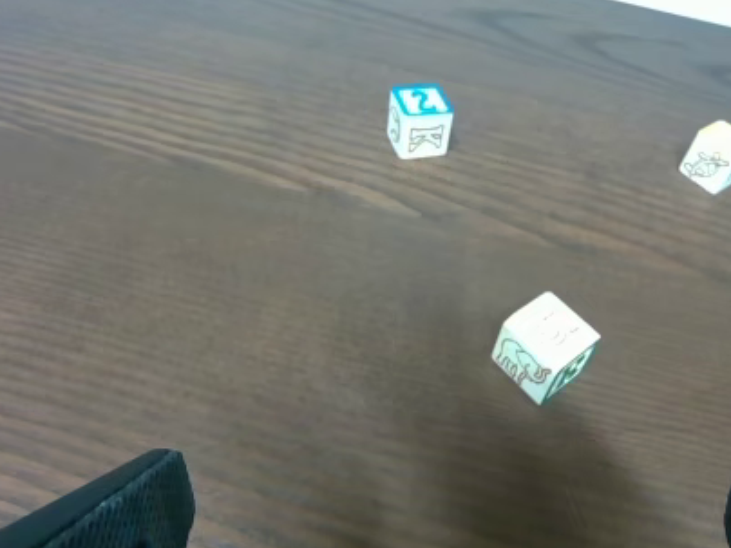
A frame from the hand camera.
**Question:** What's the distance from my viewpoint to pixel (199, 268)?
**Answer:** 11.2 in

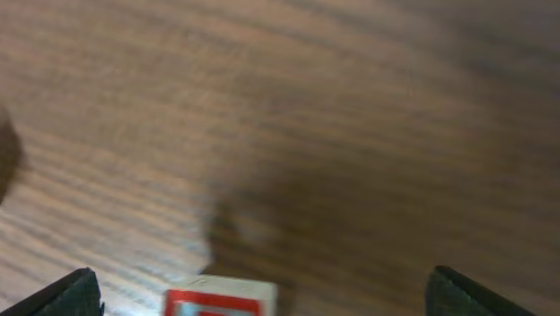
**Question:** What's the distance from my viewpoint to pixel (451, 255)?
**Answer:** 5.1 in

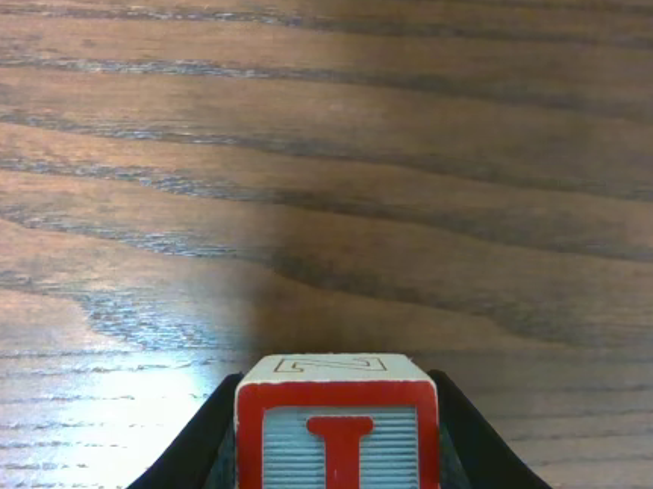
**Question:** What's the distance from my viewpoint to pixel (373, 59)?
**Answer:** 4.3 in

